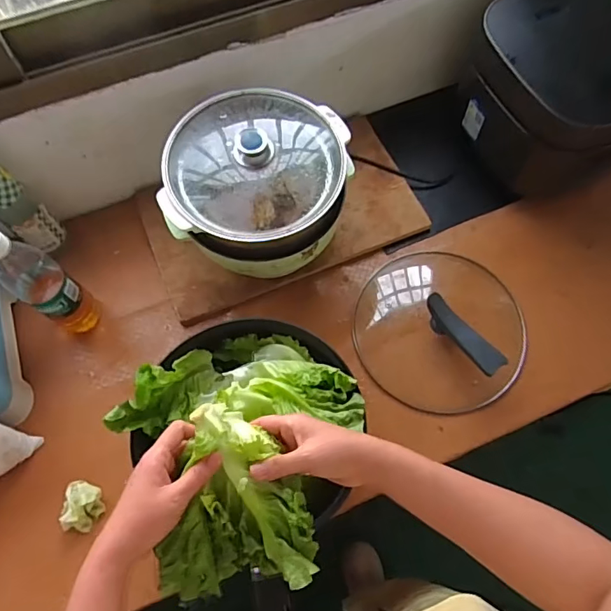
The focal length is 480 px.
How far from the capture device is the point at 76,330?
759 mm

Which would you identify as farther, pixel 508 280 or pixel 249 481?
pixel 508 280

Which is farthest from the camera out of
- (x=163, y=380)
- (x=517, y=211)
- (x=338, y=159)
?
(x=517, y=211)

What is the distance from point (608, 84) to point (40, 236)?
86.0cm

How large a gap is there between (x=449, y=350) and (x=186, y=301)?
406 mm

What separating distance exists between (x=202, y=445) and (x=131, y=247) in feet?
1.621

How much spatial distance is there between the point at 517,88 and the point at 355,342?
430mm

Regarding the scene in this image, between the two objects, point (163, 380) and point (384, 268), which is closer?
point (163, 380)

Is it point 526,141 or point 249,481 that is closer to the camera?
point 249,481

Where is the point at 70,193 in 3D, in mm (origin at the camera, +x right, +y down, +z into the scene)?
(-376, -179, 805)

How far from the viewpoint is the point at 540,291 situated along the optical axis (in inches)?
31.55

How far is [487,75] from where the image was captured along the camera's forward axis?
72.7cm

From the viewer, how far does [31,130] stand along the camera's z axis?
68.9 centimetres

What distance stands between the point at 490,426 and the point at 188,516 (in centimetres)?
45.8

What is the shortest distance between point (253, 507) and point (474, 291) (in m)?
0.530

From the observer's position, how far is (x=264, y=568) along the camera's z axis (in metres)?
0.434

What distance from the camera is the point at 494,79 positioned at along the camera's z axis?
719 millimetres

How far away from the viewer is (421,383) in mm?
727

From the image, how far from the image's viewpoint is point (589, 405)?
146.8 centimetres

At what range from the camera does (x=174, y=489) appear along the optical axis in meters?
0.400

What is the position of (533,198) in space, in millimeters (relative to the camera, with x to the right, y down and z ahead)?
(376, -174, 791)

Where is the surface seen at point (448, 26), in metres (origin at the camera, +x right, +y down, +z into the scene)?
(0.228, -0.441, 0.783)

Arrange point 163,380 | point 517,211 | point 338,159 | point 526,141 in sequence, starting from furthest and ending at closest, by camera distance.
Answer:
1. point 517,211
2. point 526,141
3. point 338,159
4. point 163,380
